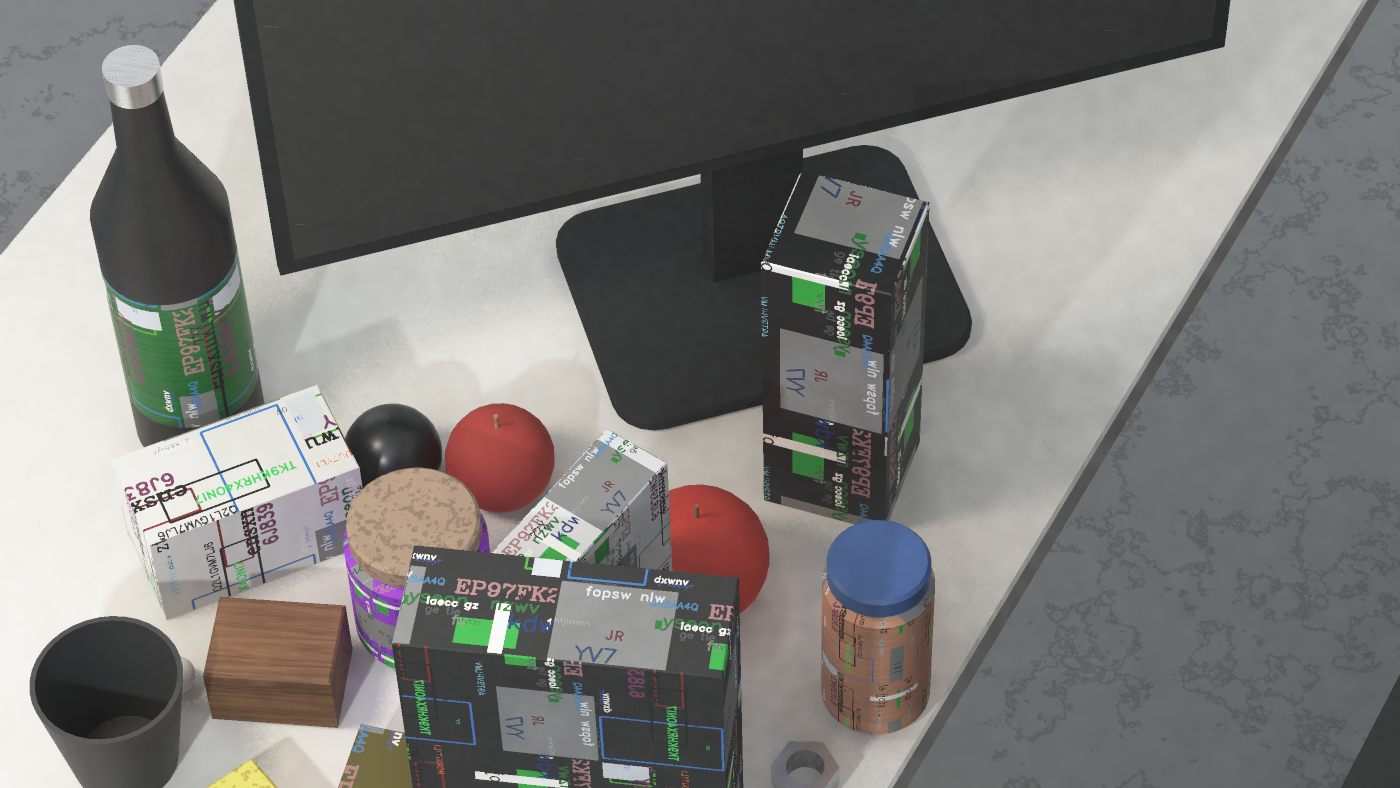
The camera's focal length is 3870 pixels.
Give me the depth of the ball at (x=393, y=441). Measure in feet. ~7.1 feet
Give me the depth of the block at (x=278, y=662). Measure in feet. ~6.9 feet
Give me the depth of point (x=135, y=266). Measure in feet. ~6.9 feet
